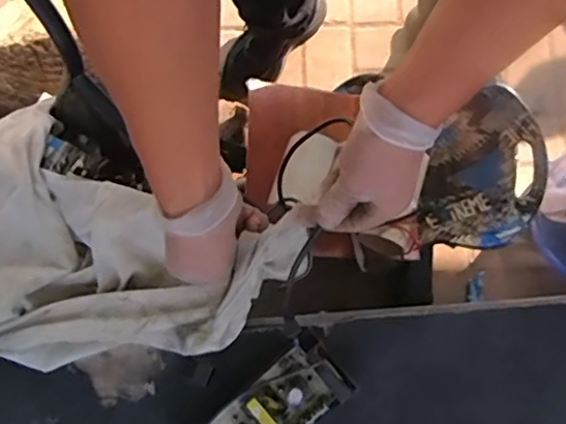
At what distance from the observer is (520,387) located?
1.883 feet

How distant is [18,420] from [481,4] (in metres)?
0.57

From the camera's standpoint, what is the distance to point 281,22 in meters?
0.99

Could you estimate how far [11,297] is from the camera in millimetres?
612

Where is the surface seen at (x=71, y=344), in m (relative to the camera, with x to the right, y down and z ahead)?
(-0.205, 0.128, 0.605)

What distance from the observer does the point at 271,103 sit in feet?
3.07

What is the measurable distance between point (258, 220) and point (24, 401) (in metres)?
0.31

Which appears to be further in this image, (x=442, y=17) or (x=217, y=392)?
(x=217, y=392)

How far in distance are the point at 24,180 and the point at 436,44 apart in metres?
0.46

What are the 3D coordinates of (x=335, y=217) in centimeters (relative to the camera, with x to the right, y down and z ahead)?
(4.2, 0.4, 46.2)

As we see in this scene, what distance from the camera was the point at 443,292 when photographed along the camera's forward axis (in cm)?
105.4

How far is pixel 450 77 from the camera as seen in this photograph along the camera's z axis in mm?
371

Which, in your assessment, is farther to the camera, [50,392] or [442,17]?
[50,392]

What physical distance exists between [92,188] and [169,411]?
23.5 centimetres

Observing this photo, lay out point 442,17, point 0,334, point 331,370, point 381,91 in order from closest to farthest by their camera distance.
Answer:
1. point 442,17
2. point 381,91
3. point 331,370
4. point 0,334

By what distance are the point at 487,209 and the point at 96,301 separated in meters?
0.60

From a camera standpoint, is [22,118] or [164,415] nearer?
[164,415]

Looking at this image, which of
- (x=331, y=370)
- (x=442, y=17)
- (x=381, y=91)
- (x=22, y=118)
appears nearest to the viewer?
(x=442, y=17)

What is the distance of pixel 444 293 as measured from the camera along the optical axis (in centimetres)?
105.2

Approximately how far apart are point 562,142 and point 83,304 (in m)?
0.90

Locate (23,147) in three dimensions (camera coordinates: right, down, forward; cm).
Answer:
(-28.5, -7.3, 66.3)

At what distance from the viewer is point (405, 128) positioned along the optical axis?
39.4 centimetres

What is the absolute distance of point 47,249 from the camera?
24.93 inches
